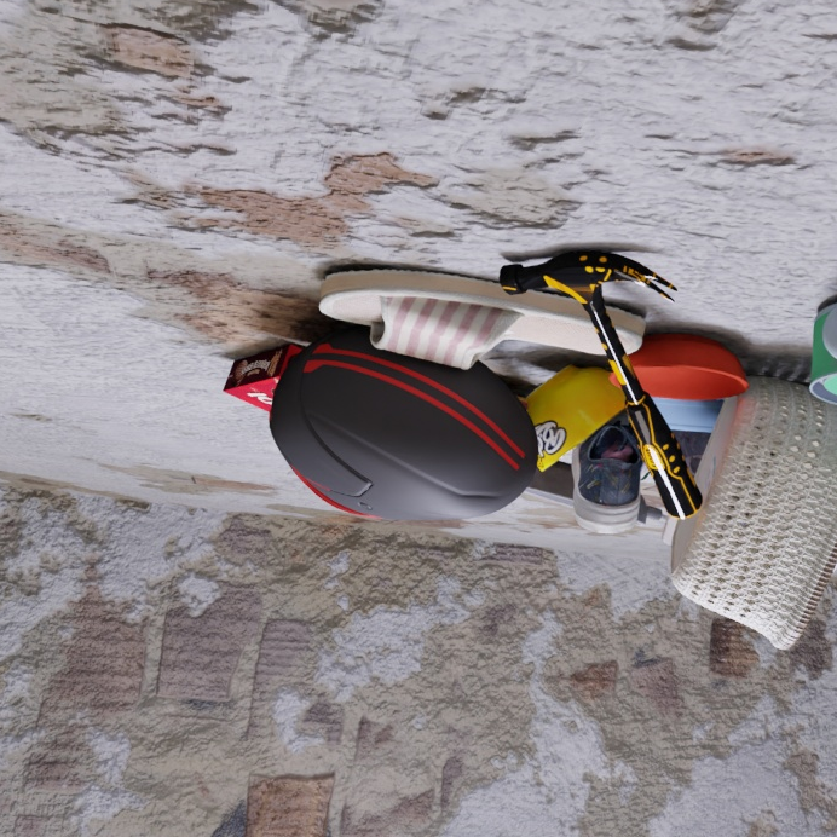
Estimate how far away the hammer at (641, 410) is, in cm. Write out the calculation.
Edge pixels: (510, 263), (694, 515)
Real size across the view ≈ 24.7 cm
Size in pixels = √((694 - 510)² + (515 - 263)²) = 312 px
Focal length ≈ 1110 px
Depth = focal length × real size / size in pixels = 1110 × 24.7 / 312 = 87.9 cm
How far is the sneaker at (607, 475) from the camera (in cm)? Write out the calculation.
Edge pixels: (620, 416), (620, 533)
Real size across the view ≈ 12.2 cm
Size in pixels = 533 - 416 = 117 px
Depth = focal length × real size / size in pixels = 1110 × 12.2 / 117 = 115.7 cm
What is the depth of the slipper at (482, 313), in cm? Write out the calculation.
Edge pixels: (319, 289), (634, 353)
Real size across the view ≈ 25.8 cm
Size in pixels = √((634 - 319)² + (353 - 289)²) = 321 px
Depth = focal length × real size / size in pixels = 1110 × 25.8 / 321 = 89.2 cm
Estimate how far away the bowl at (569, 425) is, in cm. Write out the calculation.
Edge pixels: (537, 462), (624, 396)
Real size across the view ≈ 10.6 cm
Size in pixels = √((624 - 537)² + (462 - 396)²) = 109 px
Depth = focal length × real size / size in pixels = 1110 × 10.6 / 109 = 107.9 cm
